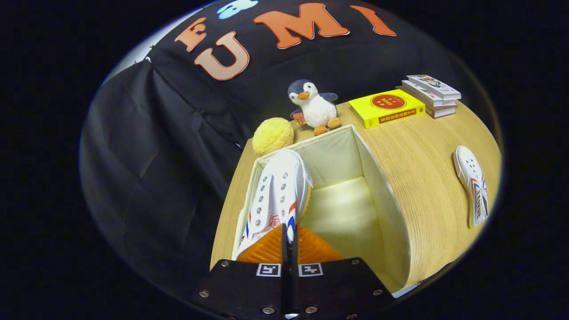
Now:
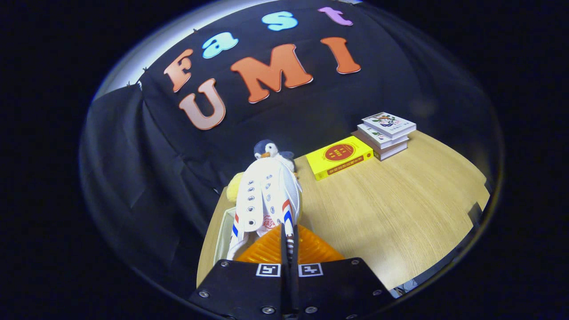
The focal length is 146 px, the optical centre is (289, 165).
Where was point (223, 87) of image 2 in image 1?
[245, 38]
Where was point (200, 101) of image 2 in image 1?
[219, 53]
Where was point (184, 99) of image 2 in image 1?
[199, 55]
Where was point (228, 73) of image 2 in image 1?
[250, 25]
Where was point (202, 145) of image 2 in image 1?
[221, 97]
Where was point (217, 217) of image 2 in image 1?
[239, 175]
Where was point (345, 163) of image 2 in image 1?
[397, 113]
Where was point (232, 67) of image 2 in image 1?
[255, 20]
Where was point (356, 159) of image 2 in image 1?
[409, 111]
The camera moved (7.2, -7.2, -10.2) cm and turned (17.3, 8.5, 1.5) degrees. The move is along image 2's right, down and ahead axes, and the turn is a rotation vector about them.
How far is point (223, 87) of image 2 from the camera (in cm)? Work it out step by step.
Match in image 1: (245, 38)
Lens distortion: too large to triangulate
Depth ≈ 65.4 cm
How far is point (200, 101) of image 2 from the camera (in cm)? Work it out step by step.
Match in image 1: (219, 53)
Lens distortion: too large to triangulate
Depth ≈ 69.1 cm
